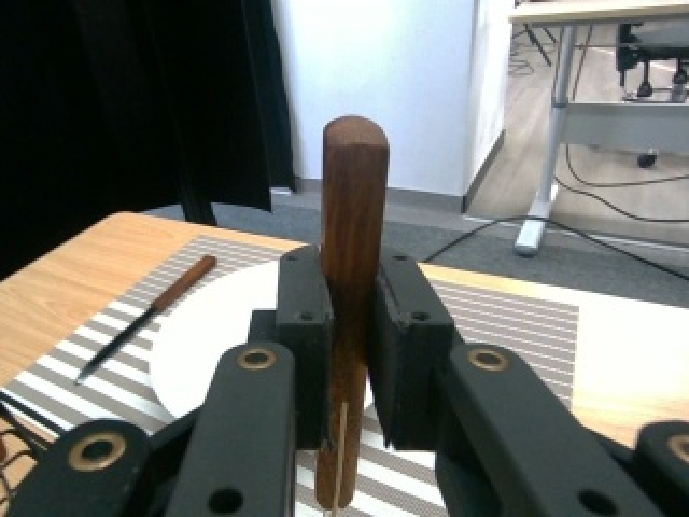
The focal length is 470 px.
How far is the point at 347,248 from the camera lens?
0.087m

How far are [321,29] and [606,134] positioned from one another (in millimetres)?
1080

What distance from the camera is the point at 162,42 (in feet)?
4.622

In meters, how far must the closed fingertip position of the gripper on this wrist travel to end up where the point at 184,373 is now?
0.296

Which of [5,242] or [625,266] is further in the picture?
[625,266]

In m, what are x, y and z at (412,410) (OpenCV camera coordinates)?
(0.011, 0.025, 0.078)

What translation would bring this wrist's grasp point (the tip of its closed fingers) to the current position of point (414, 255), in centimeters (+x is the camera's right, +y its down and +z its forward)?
(24.9, -1.8, 161.0)

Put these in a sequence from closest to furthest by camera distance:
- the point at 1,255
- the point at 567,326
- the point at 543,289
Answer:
the point at 567,326, the point at 543,289, the point at 1,255

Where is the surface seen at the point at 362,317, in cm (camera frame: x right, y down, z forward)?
(0.3, 1.2, 9.3)

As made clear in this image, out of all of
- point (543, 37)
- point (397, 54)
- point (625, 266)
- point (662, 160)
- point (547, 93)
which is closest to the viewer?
point (625, 266)

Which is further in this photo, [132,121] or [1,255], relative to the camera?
[132,121]

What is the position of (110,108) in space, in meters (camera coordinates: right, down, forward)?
(-0.747, -0.479, 1.429)

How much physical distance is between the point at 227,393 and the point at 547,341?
396 millimetres

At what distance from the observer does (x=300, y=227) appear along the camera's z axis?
197.4 cm

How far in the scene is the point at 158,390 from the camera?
1.113 ft

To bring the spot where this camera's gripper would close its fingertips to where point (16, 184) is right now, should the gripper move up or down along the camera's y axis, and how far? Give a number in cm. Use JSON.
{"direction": "up", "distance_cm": 21.1}

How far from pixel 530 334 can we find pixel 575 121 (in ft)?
5.079

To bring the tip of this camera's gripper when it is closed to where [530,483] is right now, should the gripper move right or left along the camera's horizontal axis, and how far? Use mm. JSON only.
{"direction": "right", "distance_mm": 21}

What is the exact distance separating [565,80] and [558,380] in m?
1.542

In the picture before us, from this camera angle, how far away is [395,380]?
77 millimetres

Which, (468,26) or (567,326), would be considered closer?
(567,326)

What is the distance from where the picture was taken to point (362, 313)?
3.64 inches

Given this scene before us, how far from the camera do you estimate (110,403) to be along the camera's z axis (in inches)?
14.87

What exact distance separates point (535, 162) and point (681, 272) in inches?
34.46

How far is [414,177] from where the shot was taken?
1934 mm

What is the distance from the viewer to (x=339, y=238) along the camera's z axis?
8.6 centimetres

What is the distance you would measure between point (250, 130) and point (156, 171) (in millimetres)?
407
